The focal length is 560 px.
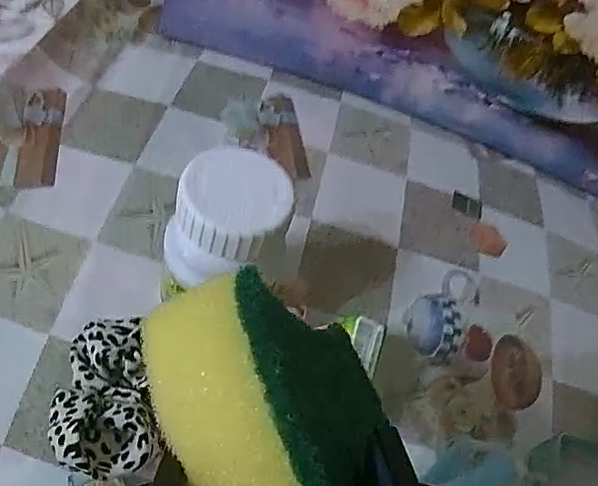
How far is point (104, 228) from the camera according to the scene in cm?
33.0

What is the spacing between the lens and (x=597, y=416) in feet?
1.101

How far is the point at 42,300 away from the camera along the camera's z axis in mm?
291

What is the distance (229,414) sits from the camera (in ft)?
0.315

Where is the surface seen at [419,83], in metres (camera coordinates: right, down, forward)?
(0.101, -0.136, 0.451)

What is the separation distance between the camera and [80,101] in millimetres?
387

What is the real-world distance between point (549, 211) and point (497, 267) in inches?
3.94

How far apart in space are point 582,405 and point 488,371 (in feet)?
0.260

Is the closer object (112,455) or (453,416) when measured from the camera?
(112,455)

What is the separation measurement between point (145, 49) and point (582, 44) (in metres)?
0.364

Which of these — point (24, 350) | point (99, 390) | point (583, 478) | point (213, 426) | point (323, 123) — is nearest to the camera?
point (213, 426)

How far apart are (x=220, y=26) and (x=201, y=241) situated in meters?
0.281

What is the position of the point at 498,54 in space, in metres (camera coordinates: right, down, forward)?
(0.164, -0.158, 0.422)

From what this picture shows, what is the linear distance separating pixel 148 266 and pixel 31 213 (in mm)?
85

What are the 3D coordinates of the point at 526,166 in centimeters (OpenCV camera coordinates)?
(20.6, -7.2, 47.4)

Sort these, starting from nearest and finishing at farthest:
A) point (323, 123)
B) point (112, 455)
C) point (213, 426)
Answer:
point (213, 426), point (112, 455), point (323, 123)

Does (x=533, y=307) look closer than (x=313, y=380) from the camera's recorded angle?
No

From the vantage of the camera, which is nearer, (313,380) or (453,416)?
(313,380)

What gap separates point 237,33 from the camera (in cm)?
44.7

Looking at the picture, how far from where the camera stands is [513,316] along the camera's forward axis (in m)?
0.366

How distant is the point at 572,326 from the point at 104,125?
37.0 centimetres

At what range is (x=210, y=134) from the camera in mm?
399

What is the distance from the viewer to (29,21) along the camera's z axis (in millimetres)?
439
